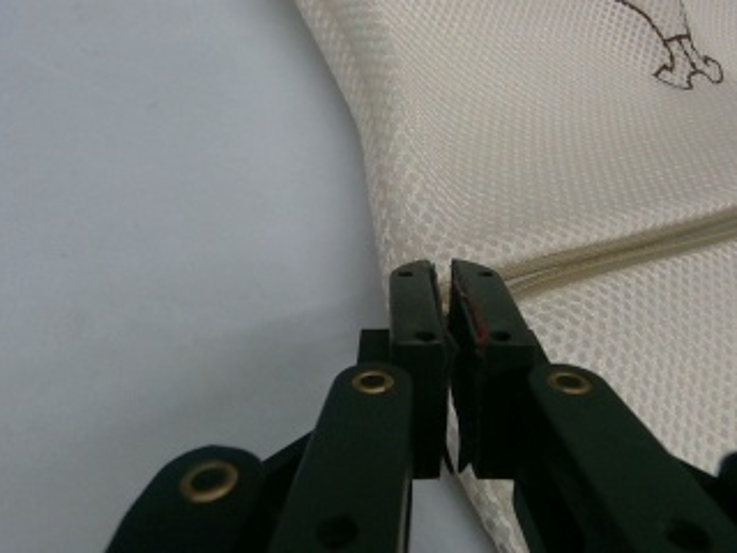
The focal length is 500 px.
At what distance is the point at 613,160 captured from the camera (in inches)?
7.76

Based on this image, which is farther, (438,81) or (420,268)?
(438,81)

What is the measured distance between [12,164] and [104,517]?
10.6 cm

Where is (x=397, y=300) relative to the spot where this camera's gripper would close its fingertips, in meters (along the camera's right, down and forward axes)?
(-0.010, -0.003, -0.021)

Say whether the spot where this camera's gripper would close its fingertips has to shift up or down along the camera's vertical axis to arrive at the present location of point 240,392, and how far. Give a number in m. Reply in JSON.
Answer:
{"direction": "down", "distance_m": 0.023}

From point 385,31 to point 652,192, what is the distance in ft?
0.39

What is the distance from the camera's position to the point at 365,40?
174 millimetres

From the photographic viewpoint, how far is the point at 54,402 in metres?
0.12

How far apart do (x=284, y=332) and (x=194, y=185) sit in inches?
2.26

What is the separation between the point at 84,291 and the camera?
5.44 inches

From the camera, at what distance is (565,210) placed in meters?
0.18

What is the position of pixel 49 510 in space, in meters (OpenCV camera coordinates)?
(-0.071, 0.052, 0.114)

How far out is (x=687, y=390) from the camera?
155 mm

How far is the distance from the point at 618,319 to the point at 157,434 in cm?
14.1

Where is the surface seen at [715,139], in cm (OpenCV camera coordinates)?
(15.6, -6.1, 21.5)

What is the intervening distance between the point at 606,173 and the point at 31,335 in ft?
0.65

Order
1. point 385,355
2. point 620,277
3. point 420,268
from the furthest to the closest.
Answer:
1. point 620,277
2. point 420,268
3. point 385,355

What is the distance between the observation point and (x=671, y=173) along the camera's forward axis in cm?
19.8

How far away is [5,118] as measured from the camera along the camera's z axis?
16.0 centimetres

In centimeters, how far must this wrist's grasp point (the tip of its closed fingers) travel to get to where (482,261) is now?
5.1

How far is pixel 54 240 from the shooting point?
143 mm

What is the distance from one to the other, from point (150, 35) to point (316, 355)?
13.8cm

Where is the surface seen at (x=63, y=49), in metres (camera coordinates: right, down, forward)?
(-0.105, -0.079, 0.177)

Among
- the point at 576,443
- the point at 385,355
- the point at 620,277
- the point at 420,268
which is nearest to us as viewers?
the point at 576,443

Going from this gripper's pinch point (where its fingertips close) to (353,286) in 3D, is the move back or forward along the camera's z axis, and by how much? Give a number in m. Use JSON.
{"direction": "forward", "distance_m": 0.040}

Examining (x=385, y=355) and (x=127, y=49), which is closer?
(x=385, y=355)

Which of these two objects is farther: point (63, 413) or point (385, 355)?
point (63, 413)
